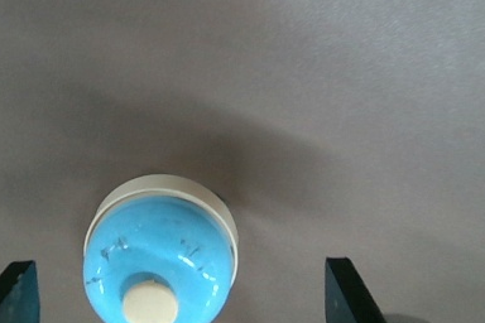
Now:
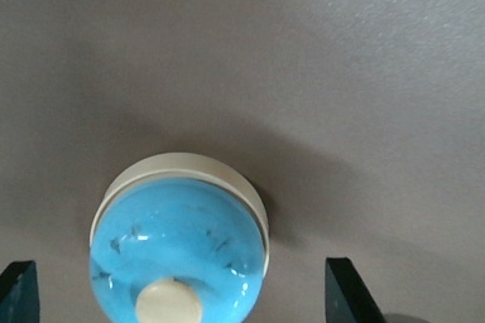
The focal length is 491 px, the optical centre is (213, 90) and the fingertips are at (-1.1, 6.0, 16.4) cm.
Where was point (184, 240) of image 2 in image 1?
[163, 248]
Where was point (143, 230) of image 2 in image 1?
[128, 240]
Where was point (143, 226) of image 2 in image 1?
[128, 237]
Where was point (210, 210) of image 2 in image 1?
[184, 222]
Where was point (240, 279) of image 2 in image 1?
[211, 282]
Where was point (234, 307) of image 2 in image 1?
[206, 306]
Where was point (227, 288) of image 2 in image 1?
[200, 289]
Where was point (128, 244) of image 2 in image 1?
[115, 252]
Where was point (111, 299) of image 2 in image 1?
[102, 301]
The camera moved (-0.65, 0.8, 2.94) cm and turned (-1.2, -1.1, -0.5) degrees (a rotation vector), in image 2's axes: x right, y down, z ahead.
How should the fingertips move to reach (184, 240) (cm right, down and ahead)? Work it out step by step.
Same point in image 1: (163, 248)
Lens distortion: small
With the camera's turn undone = (163, 248) rotated by (1.2, 1.1, 0.5) degrees = (171, 236)
Parallax in x = 171 - 184 = -13 px
Pixels from centre = 171 - 213 = -42 px
Depth = (focal length * move right - pixels from centre * move ahead) / parallax = (491 * (-0.65) - (-42) * 2.94) / (-13) = (-319.15 - (-123.48)) / (-13) = -195.67 / (-13) = 15.1 cm
Right of the camera = (x - centre x) * depth / focal length = (184 - 213) * 15.1 / 491 = -0.9 cm
Down from the camera = (y - centre y) * depth / focal length = (240 - 90) * 15.1 / 491 = 4.6 cm
From the fingertips = (right, down, depth) - fingertips = (-0.9, 4.6, 15.1) - (-1.1, 6.0, 16.4) = (0.2, -1.4, -1.3) cm
Between the fingers? maybe
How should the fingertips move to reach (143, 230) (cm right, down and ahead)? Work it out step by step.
Same point in image 1: (128, 240)
Lens distortion: small
With the camera's turn undone = (128, 240) rotated by (1.2, 1.1, 0.5) degrees = (137, 228)
Parallax in x = 137 - 143 = -6 px, too small to triangulate
Depth by eye: about 14.8 cm
Right of the camera = (x - centre x) * depth / focal length = (143 - 213) * 14.8 / 491 = -2.1 cm
Down from the camera = (y - centre y) * depth / focal length = (230 - 90) * 14.8 / 491 = 4.2 cm
From the fingertips = (right, down, depth) - fingertips = (-2.1, 4.2, 14.8) - (-1.1, 6.0, 16.4) = (-1.0, -1.8, -1.6) cm
Between the fingers? no
